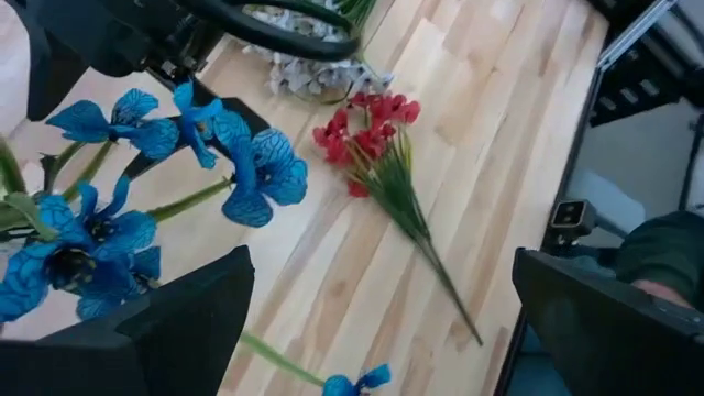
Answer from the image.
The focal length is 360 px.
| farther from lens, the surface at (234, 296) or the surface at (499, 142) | surface at (499, 142) |
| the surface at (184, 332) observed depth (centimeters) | 7.0 |
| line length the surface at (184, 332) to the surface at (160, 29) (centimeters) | 16.0 |
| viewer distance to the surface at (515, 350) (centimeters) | 47.4 |
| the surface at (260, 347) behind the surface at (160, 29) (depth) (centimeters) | 18.7 |
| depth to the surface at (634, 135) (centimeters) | 205.4 |
